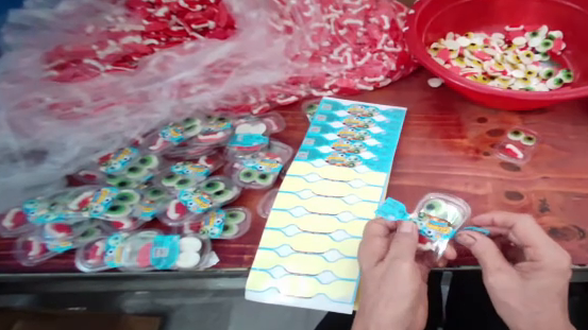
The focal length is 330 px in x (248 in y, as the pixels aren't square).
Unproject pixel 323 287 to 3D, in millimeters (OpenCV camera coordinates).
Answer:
(26, 154, 316)

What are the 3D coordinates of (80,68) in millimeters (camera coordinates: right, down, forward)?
(-246, -157, 552)

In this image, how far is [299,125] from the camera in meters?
0.488

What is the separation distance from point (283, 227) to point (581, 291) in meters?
0.839

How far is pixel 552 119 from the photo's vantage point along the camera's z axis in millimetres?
385

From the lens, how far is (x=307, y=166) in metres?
0.406

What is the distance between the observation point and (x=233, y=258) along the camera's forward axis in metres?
0.389

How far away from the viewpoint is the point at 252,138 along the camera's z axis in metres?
0.437

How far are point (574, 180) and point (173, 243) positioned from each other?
0.463 metres

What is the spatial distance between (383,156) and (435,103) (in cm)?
15.3

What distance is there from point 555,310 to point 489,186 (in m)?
0.211

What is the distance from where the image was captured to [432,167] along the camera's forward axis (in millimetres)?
390

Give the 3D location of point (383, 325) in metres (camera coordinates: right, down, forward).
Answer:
(0.057, 0.145, 0.211)

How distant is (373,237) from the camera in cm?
27.2

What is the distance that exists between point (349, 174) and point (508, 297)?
23.8 centimetres

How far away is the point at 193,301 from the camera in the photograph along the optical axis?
96.6 centimetres

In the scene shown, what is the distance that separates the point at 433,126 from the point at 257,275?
319 millimetres

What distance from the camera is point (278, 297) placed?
0.336 m
